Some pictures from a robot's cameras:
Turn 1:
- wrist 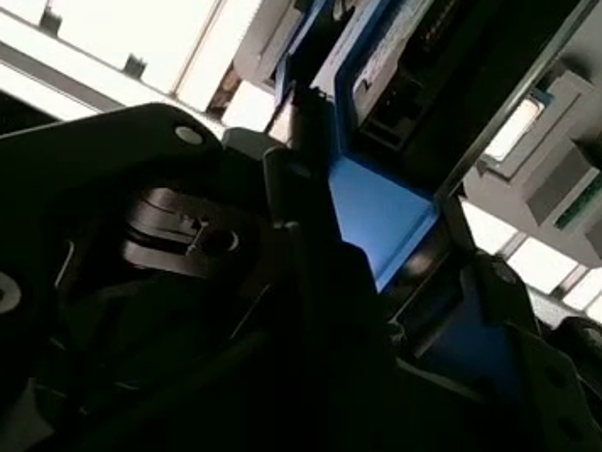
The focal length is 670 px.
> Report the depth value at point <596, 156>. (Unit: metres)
Roughly 0.286m from the viewpoint.
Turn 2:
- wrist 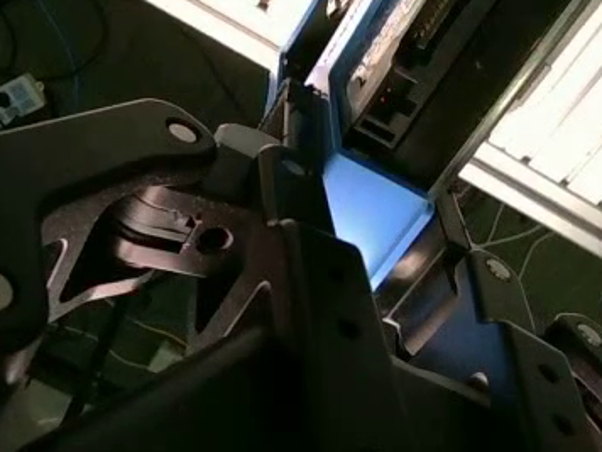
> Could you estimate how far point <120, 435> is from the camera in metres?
The camera is 0.065m from point <120, 435>.
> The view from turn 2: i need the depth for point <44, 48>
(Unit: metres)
1.343m, roughly.
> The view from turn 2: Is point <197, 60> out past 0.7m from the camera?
Yes.
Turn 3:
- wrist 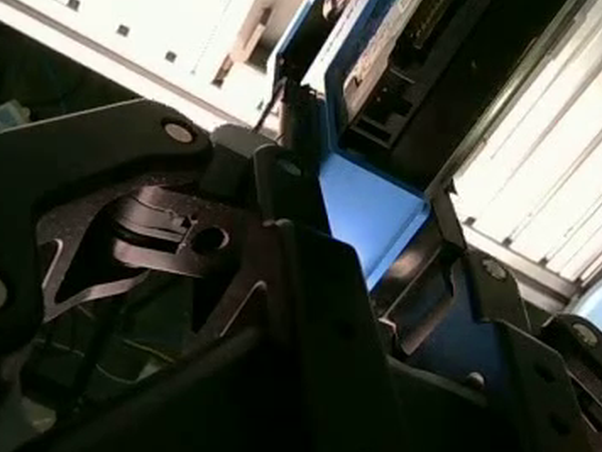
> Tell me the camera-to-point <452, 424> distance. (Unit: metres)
The depth is 0.088m.
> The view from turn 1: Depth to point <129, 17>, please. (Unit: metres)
Maybe 0.282m.
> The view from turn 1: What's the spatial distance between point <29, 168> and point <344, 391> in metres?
Looks like 0.049m.
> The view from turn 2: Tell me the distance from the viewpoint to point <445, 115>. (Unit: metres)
Roughly 0.129m.
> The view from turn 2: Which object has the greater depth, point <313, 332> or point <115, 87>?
Point <115, 87> is the more distant one.
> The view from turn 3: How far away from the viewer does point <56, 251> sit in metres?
Somewhere near 0.092m.
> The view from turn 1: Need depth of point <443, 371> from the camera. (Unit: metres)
0.112m.
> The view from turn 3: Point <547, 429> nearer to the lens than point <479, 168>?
Yes.
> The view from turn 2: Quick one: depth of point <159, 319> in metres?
Depth: 1.654m.
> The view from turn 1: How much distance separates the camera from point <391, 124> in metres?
Point <391, 124> sits about 0.127m away.
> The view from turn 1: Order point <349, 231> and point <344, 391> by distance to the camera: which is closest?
Point <344, 391> is closer to the camera.
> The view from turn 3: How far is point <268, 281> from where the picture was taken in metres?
0.094m from the camera.
